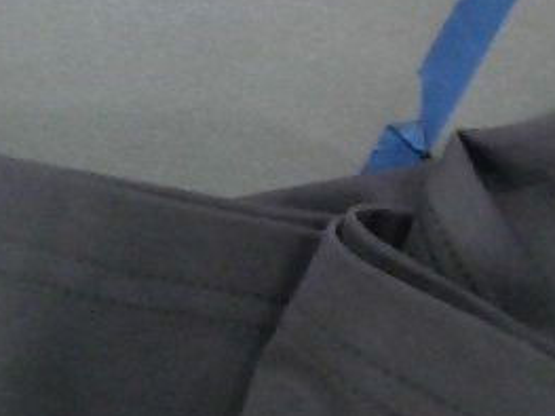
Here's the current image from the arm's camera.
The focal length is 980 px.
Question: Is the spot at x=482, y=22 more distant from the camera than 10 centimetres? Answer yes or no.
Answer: yes

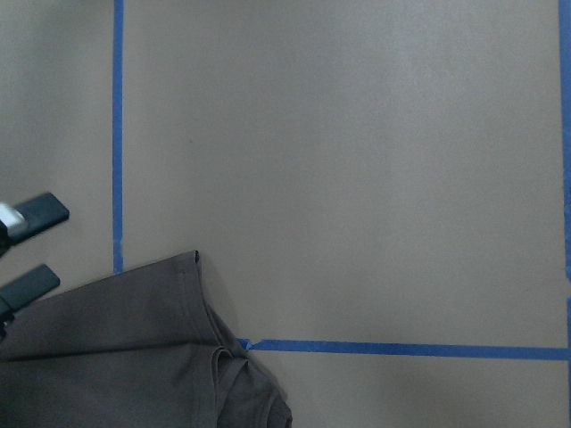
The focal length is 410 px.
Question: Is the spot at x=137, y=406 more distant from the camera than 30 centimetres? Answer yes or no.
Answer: yes

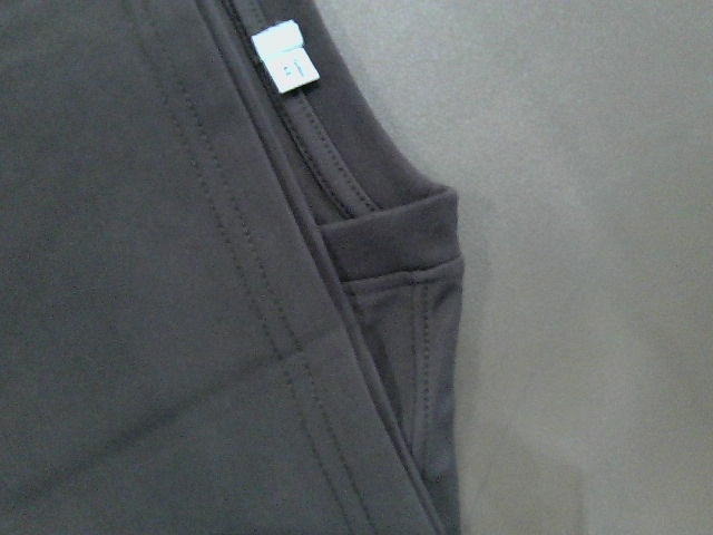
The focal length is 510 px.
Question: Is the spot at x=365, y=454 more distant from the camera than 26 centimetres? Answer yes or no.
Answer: no

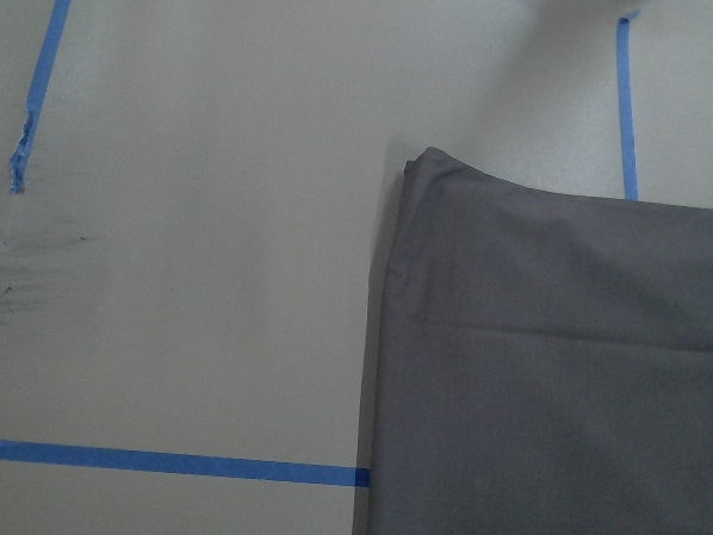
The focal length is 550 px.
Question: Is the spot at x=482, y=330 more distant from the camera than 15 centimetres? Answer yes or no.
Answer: yes

